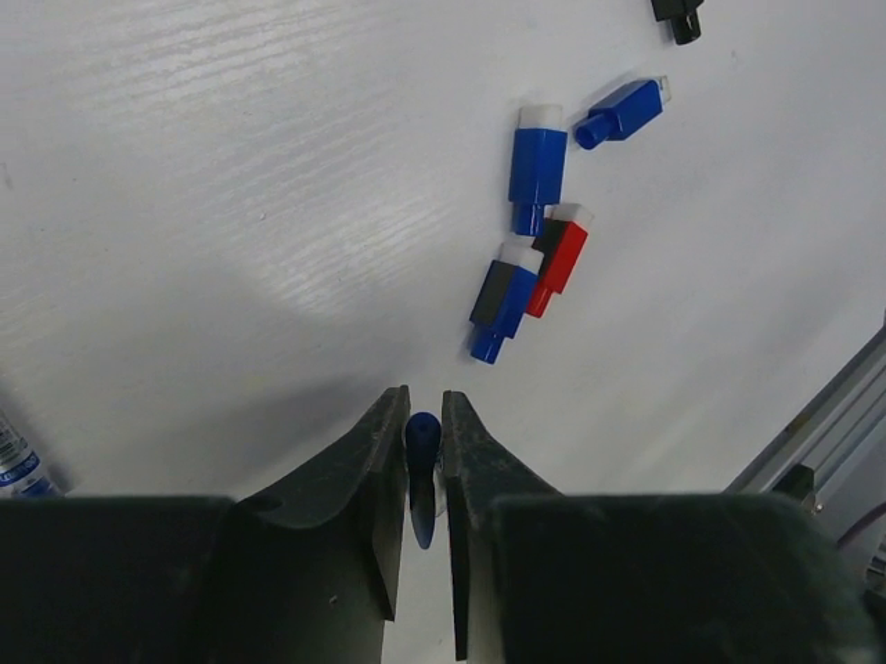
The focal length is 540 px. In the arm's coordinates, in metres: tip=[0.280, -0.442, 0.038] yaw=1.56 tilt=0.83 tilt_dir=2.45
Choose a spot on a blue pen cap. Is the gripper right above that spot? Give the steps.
Blue pen cap: at (422, 458)
Spot straight below the gripper: (385, 375)
Offset right in the picture ≈ -0.014 m, after correcting for the viewing angle (in raw pixels, the point is right of the landing spot)
Offset up in the picture ≈ -0.004 m
Picture right, in the arm's axes = (cos(yaw), sin(yaw)) = (cos(1.56), sin(1.56)) = (0.011, 1.000)
Picture up, in the arm's axes = (-sin(yaw), cos(yaw)) = (-1.000, 0.011)
Move = offset right × picture right + offset up × picture up = -0.014 × (0.011, 1.000) + (-0.004) × (-1.000, 0.011) = (0.004, -0.014) m
Goal = tip + move = (0.280, -0.442) + (0.004, -0.014) = (0.284, -0.456) m
Length of the move = √(0.004² + (-0.014)²) = 0.015 m
Lined up (within 0.02 m)? 0.015 < 0.02, so yes
